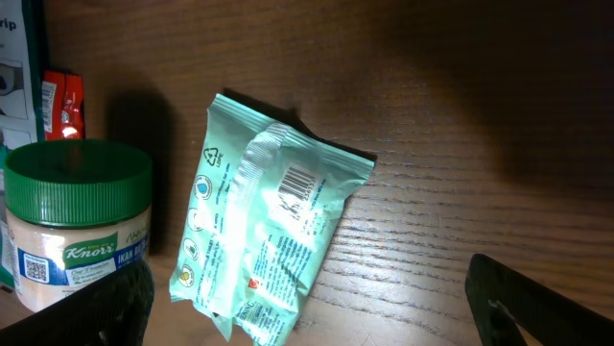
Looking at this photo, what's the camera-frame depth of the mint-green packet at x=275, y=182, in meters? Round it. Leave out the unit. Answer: 0.14
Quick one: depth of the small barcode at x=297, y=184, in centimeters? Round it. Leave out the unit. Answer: 14
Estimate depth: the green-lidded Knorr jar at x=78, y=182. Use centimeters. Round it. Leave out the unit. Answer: 15
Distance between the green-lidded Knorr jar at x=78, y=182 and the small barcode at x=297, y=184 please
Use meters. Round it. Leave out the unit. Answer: 0.10
